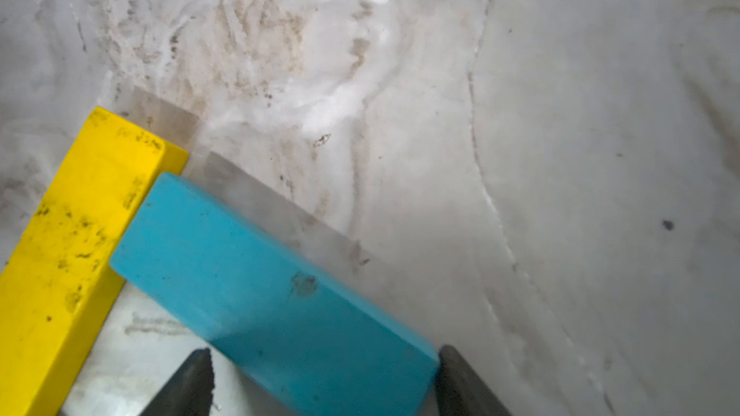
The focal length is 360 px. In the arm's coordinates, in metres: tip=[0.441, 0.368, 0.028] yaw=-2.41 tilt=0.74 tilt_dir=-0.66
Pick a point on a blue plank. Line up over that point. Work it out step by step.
Blue plank: pixel (263, 289)
Where the gripper would land: (326, 369)
Offset right in the image ≈ -0.016 m
Offset up in the image ≈ 0.020 m
Image right, in the arm's axes = (cos(yaw), sin(yaw)) = (cos(-2.41), sin(-2.41)) = (-0.744, -0.668)
Image up, in the arm's axes = (-sin(yaw), cos(yaw)) = (0.668, -0.744)
Move = offset right × image right + offset up × image up = -0.016 × (-0.744, -0.668) + 0.020 × (0.668, -0.744) = (0.025, -0.004) m
Target = tip + move = (0.441, 0.368) + (0.025, -0.004) = (0.466, 0.364) m
Distance to move = √(0.025² + (-0.004)²) = 0.025 m
Lined up before the move (within 0.02 m)? 0.025 ≥ 0.02, so no
